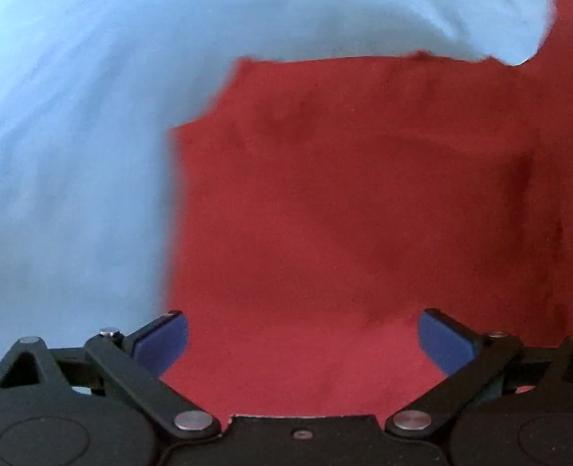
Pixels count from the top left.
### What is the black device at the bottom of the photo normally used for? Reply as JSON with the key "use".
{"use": "gripping and picking up objects"}

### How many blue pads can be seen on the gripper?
Two

### In terms of depth, which comes first from the camera: the spot at (x=511, y=353) or the spot at (x=410, y=64)? Answer in a sentence.
The spot at (x=511, y=353) sits closer.

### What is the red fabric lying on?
A light blue cloth

### How far is the red garment at pixel (x=355, y=202) from where the picture was taken? Tell me briefly.
Close to 0.221 m.

### Can you tell if the blue bed sheet at pixel (x=60, y=133) is more than 0.1 m away from the camera?
yep

